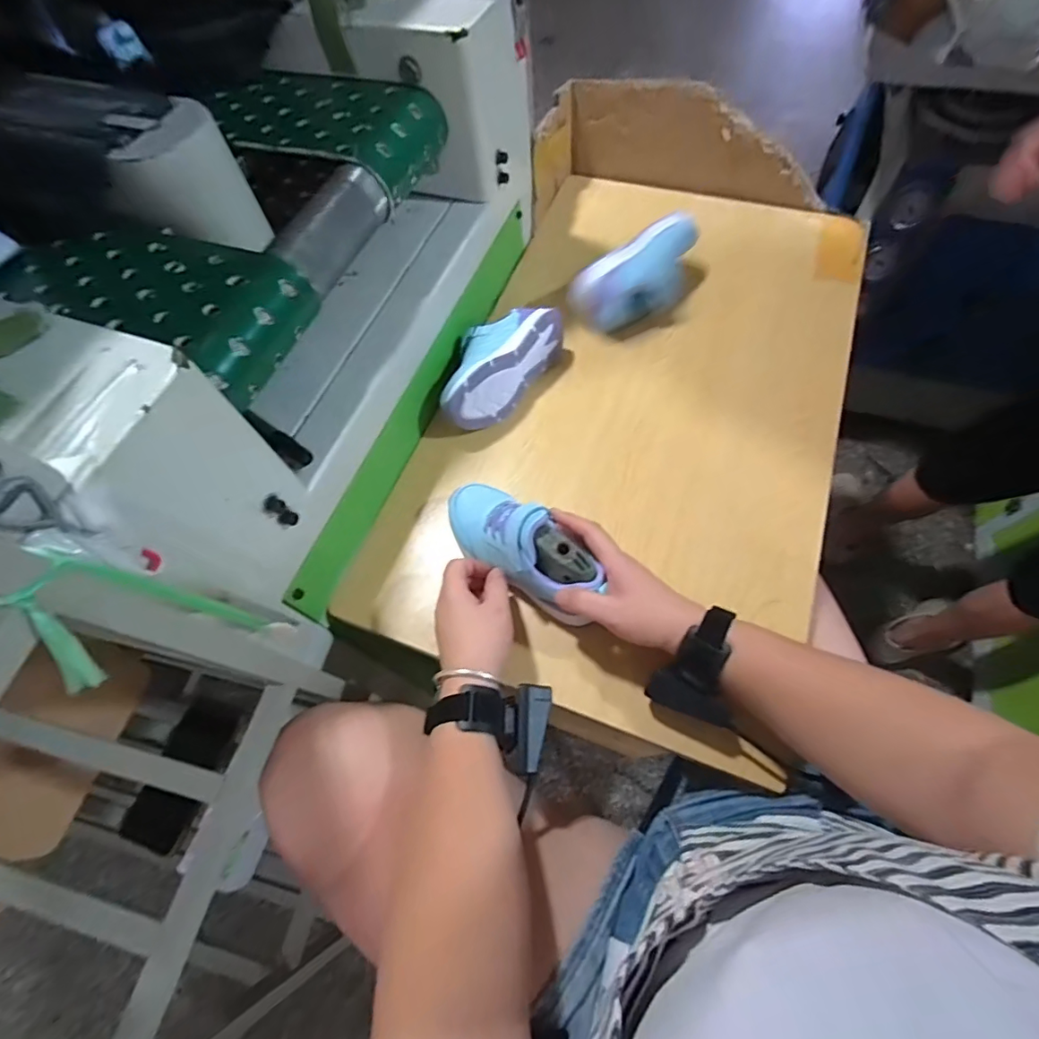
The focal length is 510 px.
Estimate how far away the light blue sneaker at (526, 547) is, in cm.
50.5
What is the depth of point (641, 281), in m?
0.64
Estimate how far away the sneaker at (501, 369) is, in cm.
63.5
